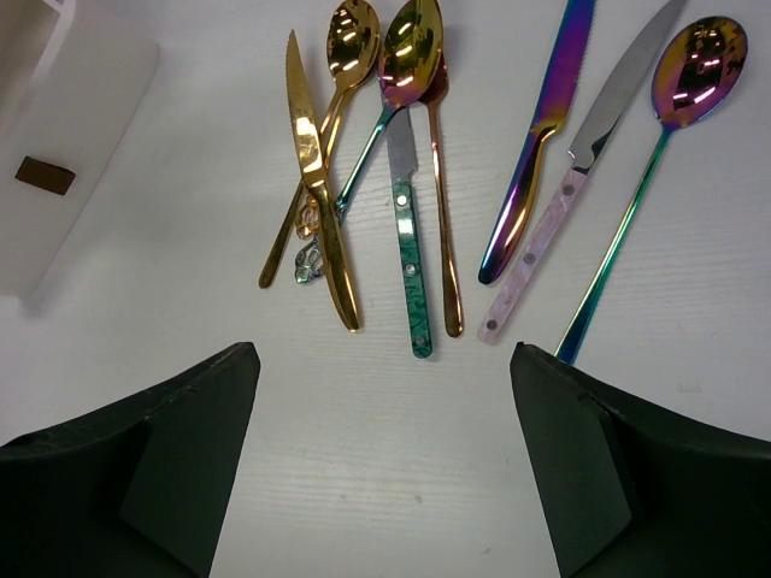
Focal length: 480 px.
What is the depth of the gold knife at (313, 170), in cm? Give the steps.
Physical size ≈ 20.4 cm
Edges: (286, 54), (350, 330)
Size in pixels = √((350 - 286)² + (330 - 54)²) = 283 px
Distance from the camera = focal length × physical size / size in pixels = 480 × 20.4 / 283 = 34.6 cm
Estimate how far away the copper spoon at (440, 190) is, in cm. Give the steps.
Physical size ≈ 16.9 cm
Edges: (433, 78), (450, 335)
Size in pixels = √((450 - 433)² + (335 - 78)²) = 258 px
Distance from the camera = focal length × physical size / size in pixels = 480 × 16.9 / 258 = 31.4 cm
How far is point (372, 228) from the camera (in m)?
0.325
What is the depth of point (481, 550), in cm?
29.1
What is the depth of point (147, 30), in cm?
40.7
